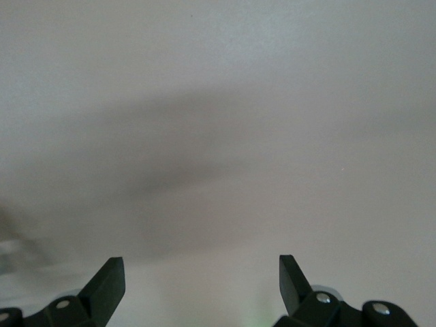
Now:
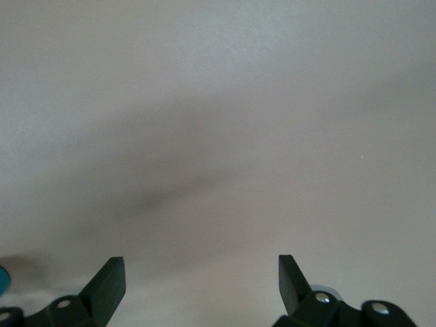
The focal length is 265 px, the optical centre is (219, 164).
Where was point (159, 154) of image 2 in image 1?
[143, 139]
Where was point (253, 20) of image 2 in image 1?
[252, 18]
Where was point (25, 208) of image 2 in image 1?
[5, 173]
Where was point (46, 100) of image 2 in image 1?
[37, 70]
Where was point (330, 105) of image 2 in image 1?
[318, 114]
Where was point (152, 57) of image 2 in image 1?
[147, 41]
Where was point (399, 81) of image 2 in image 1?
[390, 99]
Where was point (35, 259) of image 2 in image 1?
[9, 225]
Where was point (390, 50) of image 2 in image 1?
[385, 67]
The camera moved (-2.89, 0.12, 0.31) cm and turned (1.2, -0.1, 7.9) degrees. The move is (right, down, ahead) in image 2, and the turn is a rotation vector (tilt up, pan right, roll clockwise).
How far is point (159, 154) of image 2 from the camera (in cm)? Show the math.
Match in image 1: (143, 139)
Lens distortion: small
Corrected for the turn = (143, 139) rotated by (-1.2, 0.1, -7.9) degrees = (141, 155)
Parallax in x = 141 - 159 = -18 px
Pixels from centre = 141 - 219 = -78 px
Depth = (focal length * move right - pixels from centre * move ahead) / parallax = (265 * (-2.89) - (-78) * 0.31) / (-18) = (-765.85 - (-24.18)) / (-18) = -741.67 / (-18) = 41.2 cm
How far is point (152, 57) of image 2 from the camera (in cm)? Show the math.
Match in image 1: (147, 41)
Lens distortion: small
Corrected for the turn = (147, 41) rotated by (-1.2, 0.1, -7.9) degrees = (132, 59)
Parallax in x = 132 - 152 = -20 px
Pixels from centre = 132 - 219 = -87 px
Depth = (focal length * move right - pixels from centre * move ahead) / parallax = (265 * (-2.89) - (-87) * 0.31) / (-20) = (-765.85 - (-26.97)) / (-20) = -738.88 / (-20) = 36.9 cm
